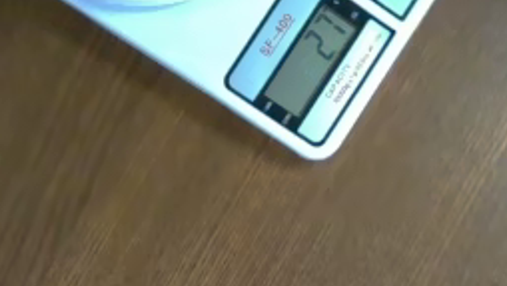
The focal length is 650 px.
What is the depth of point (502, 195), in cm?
32.5
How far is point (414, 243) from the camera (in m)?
0.323
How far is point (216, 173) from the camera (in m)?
0.322
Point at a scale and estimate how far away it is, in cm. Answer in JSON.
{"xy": [276, 9], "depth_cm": 30.4}
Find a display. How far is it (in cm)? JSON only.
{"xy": [330, 31], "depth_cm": 30.8}
